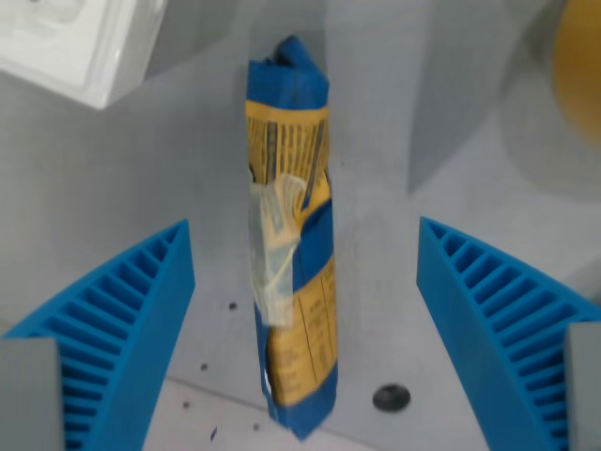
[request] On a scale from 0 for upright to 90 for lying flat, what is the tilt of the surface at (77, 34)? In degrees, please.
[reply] 77 deg
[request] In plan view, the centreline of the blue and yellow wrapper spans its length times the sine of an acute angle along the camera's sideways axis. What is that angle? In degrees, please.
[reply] 1 deg
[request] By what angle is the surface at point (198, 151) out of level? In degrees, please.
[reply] 0 deg
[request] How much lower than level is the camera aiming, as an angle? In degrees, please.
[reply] 64 deg
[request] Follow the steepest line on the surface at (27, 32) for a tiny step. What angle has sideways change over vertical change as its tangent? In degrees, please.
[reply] 42 deg
